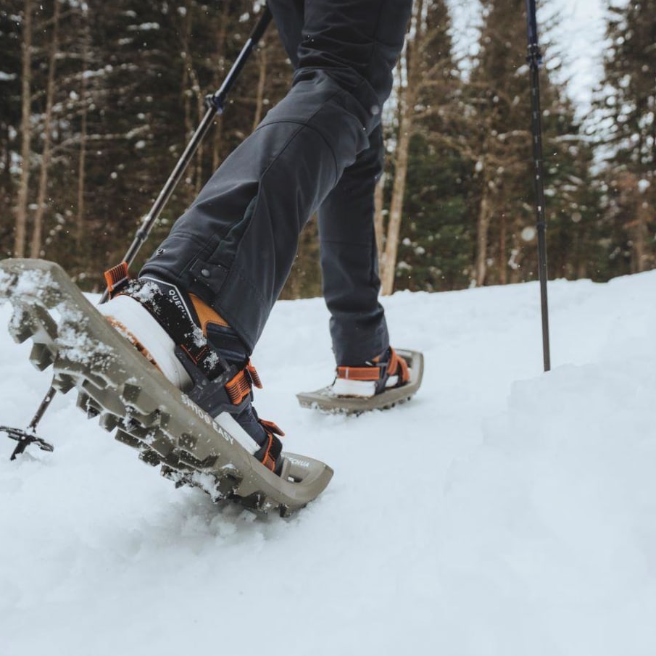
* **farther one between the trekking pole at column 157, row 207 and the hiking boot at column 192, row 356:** The trekking pole
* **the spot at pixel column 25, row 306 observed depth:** 0.68 m
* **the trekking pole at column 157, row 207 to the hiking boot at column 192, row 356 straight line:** 0.61 m
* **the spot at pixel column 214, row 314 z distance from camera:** 0.81 m
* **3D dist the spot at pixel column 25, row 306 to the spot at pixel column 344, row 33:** 0.58 m
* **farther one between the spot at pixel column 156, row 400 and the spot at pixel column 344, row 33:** The spot at pixel column 344, row 33
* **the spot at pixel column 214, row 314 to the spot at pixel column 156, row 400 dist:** 0.14 m
